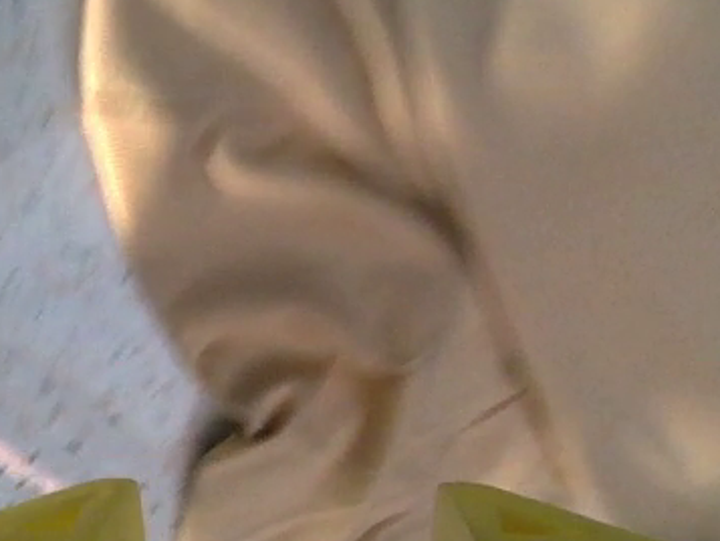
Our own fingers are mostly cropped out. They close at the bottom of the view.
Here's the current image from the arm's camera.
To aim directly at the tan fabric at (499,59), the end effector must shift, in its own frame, up.
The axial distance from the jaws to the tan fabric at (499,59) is 4.4 in.
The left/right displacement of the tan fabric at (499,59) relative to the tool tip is 1.9 in right.
